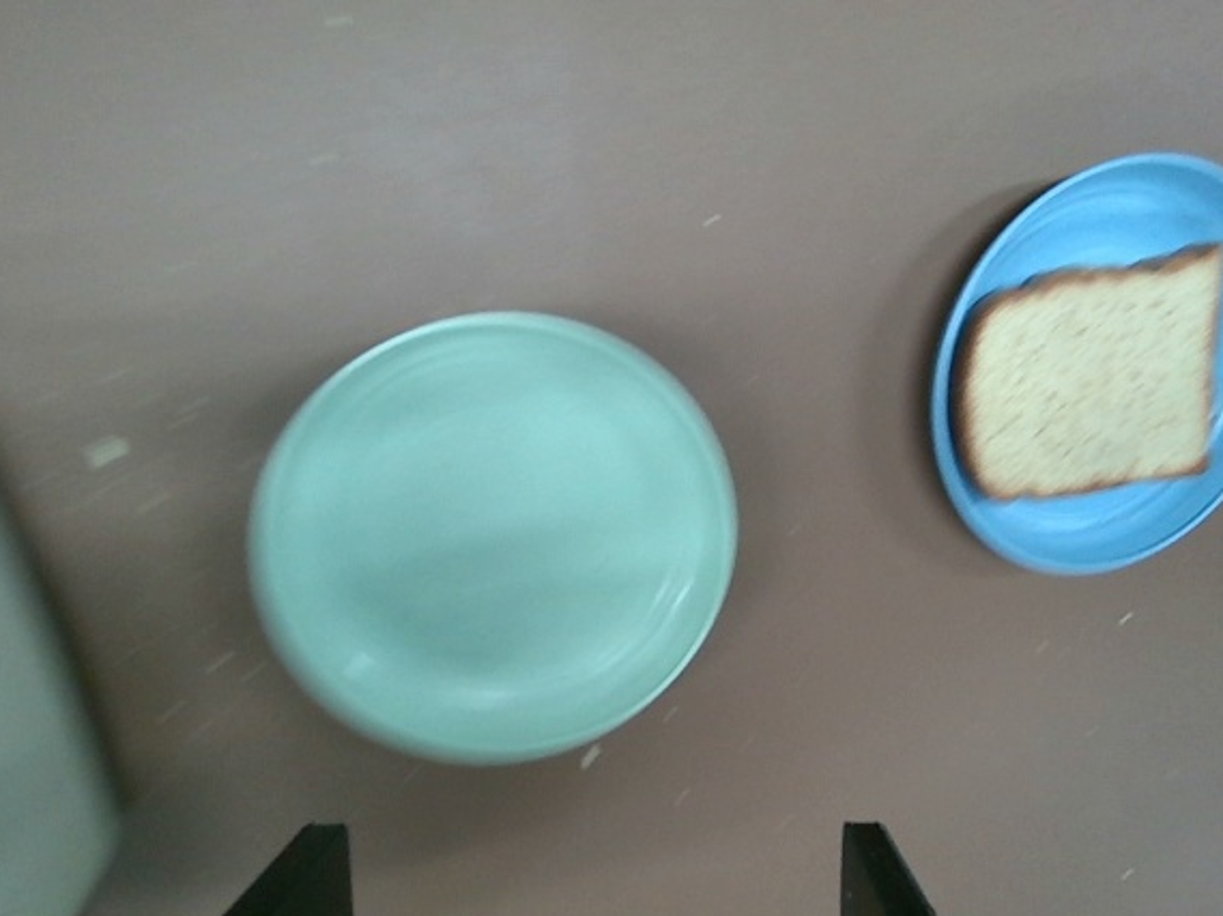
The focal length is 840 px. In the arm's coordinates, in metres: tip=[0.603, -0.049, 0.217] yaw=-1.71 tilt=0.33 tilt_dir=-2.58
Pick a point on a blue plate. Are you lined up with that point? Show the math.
Blue plate: at (1144, 205)
Where the gripper would land: (518, 504)
Gap right in the image ≈ 0.302 m
Gap up in the image ≈ 0.121 m
Image right, in the arm's axes = (cos(yaw), sin(yaw)) = (cos(-1.71), sin(-1.71)) = (-0.139, -0.990)
Image up, in the arm's axes = (-sin(yaw), cos(yaw)) = (0.990, -0.139)
Move = gap right × image right + gap up × image up = 0.302 × (-0.139, -0.990) + 0.121 × (0.990, -0.139) = (0.078, -0.316) m
New position = tip + move = (0.603, -0.049) + (0.078, -0.316) = (0.681, -0.365) m
Length of the move = √(0.078² + (-0.316)²) = 0.325 m
Lined up (within 0.02 m)? 0.325 ≥ 0.02, so no
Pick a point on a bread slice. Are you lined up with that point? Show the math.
Bread slice: at (1086, 364)
Where the gripper would land: (518, 504)
Gap right in the image ≈ 0.268 m
Gap up in the image ≈ 0.050 m
Image right, in the arm's axes = (cos(yaw), sin(yaw)) = (cos(-1.71), sin(-1.71)) = (-0.139, -0.990)
Image up, in the arm's axes = (-sin(yaw), cos(yaw)) = (0.990, -0.139)
Move = gap right × image right + gap up × image up = 0.268 × (-0.139, -0.990) + 0.050 × (0.990, -0.139) = (0.012, -0.272) m
New position = tip + move = (0.603, -0.049) + (0.012, -0.272) = (0.615, -0.321) m
Length of the move = √(0.012² + (-0.272)²) = 0.272 m
Lined up (within 0.02 m)? 0.272 ≥ 0.02, so no
